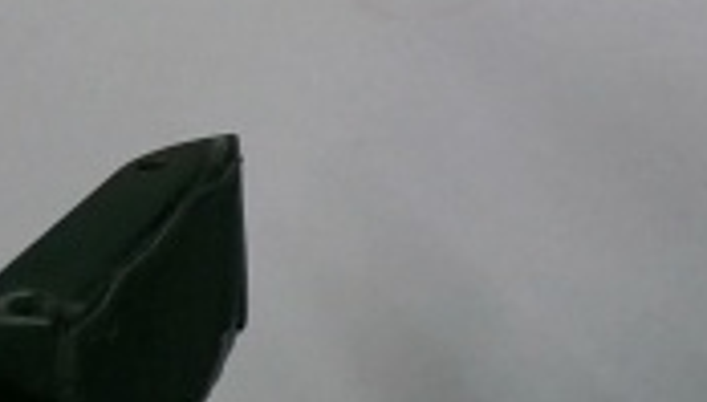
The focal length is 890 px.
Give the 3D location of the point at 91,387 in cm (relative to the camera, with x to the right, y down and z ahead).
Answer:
(-1.8, 1.3, 6.7)

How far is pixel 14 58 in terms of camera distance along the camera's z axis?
0.21m

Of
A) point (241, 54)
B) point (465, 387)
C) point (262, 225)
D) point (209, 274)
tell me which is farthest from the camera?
point (241, 54)

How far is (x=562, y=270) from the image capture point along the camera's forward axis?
5.53 inches

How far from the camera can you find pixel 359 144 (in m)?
0.17

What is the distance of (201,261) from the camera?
0.275 feet

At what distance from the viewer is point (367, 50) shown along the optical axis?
17.9cm

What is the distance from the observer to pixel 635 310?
133 millimetres

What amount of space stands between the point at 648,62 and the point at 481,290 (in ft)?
0.18

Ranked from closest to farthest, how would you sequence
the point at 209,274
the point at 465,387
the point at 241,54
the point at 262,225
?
1. the point at 209,274
2. the point at 465,387
3. the point at 262,225
4. the point at 241,54

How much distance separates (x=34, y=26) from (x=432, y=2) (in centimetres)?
9.3

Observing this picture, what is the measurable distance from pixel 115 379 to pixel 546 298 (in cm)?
8.4

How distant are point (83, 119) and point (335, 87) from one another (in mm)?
53

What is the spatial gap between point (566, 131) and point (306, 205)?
0.159ft

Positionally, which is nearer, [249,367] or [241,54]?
[249,367]

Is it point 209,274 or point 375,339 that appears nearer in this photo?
point 209,274

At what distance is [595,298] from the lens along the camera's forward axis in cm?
13.6

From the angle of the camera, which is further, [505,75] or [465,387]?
[505,75]

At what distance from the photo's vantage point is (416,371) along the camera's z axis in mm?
139

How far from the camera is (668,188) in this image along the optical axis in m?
0.14

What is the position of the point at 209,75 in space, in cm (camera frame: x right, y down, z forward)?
(-2.9, -2.6, 18.7)

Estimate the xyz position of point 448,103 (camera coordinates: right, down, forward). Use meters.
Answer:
(0.018, -0.018, 0.166)

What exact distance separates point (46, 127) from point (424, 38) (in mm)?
80
